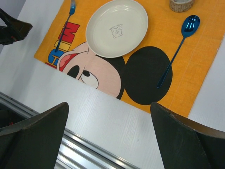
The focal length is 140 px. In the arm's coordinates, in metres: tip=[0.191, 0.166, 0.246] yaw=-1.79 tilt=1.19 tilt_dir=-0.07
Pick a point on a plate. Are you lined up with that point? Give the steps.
Plate: at (116, 28)
Going straight down, the gripper lands at: (139, 117)
Error right in the image ≈ -0.054 m
Error up in the image ≈ 0.276 m
Image right, in the arm's axes = (cos(yaw), sin(yaw)) = (cos(-1.79), sin(-1.79)) = (-0.217, -0.976)
Image up, in the arm's axes = (-sin(yaw), cos(yaw)) = (0.976, -0.217)
Move = error right × image right + error up × image up = -0.054 × (-0.217, -0.976) + 0.276 × (0.976, -0.217) = (0.281, -0.007) m
Target = tip + move = (0.191, 0.166) + (0.281, -0.007) = (0.472, 0.159) m
Distance to move = √(0.281² + (-0.007)²) = 0.281 m
Lined up (within 0.02 m)? 0.281 ≥ 0.02, so no
